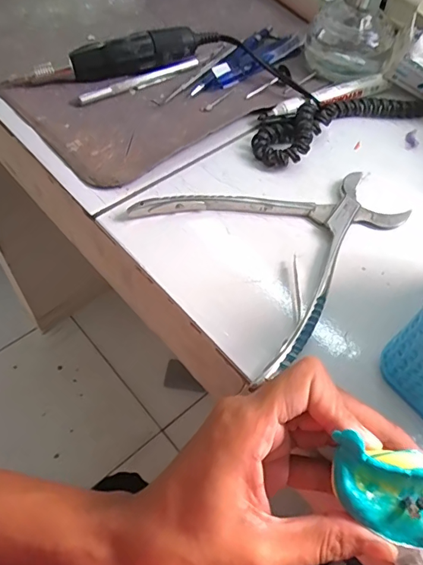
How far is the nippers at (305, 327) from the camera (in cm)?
30.0
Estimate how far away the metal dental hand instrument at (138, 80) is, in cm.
38.4
